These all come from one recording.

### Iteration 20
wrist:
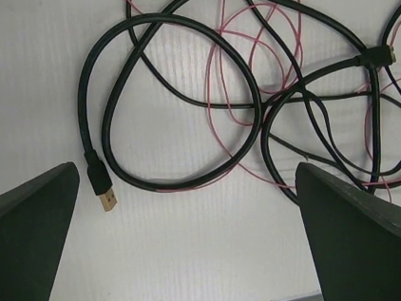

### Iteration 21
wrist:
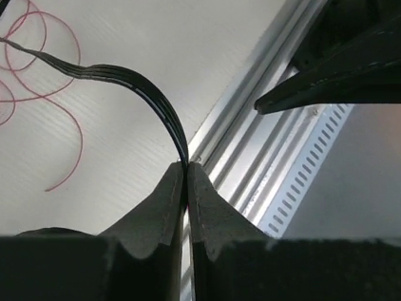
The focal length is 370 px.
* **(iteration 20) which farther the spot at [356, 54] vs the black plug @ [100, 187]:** the spot at [356, 54]
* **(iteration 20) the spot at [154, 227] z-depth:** 26.1 cm
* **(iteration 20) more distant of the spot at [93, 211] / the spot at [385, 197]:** the spot at [385, 197]
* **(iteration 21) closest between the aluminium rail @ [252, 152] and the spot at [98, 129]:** the spot at [98, 129]
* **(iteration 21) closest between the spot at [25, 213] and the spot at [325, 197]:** the spot at [25, 213]
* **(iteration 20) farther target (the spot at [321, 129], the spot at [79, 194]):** the spot at [321, 129]
